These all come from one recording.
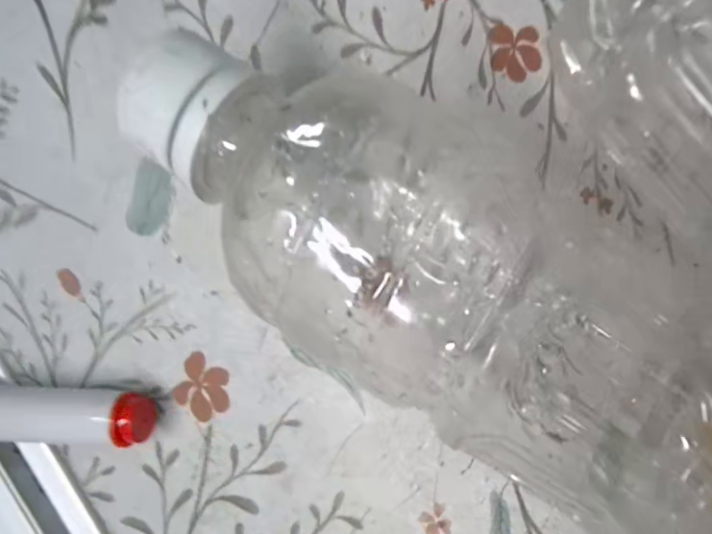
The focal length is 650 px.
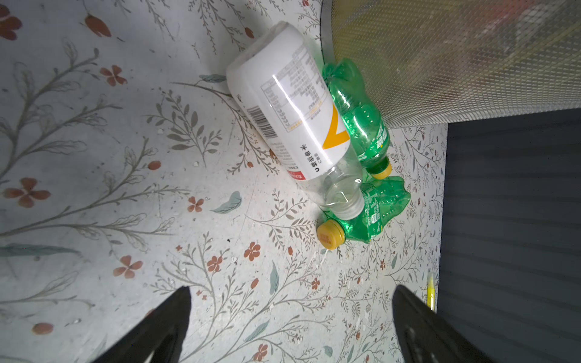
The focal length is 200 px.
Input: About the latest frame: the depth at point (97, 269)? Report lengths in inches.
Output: It's roughly 4.9in from the lens.
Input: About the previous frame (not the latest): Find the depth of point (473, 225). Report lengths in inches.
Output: It's 5.1in away.
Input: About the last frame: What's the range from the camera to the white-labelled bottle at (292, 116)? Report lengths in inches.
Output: I'd estimate 5.7in.
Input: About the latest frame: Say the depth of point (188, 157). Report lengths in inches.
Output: 6.2in, roughly.
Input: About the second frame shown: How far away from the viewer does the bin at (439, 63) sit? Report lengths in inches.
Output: Somewhere near 7.0in.
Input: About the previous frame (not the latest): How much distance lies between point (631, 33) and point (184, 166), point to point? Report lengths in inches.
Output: About 4.0in.
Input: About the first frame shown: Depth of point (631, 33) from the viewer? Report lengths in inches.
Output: Approximately 4.7in.
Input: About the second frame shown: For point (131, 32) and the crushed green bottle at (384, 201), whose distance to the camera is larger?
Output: That would be the crushed green bottle at (384, 201).
